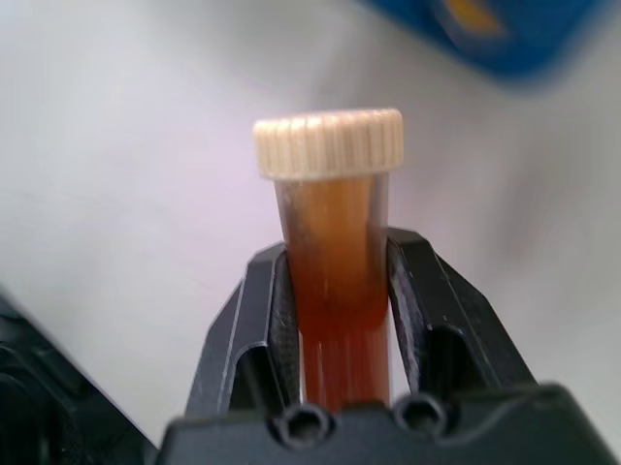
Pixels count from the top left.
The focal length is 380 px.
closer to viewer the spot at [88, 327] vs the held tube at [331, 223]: The held tube at [331, 223]
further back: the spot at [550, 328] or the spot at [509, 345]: The spot at [550, 328]
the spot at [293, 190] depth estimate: 3.2 inches
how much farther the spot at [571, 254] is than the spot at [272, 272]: 2.4 inches
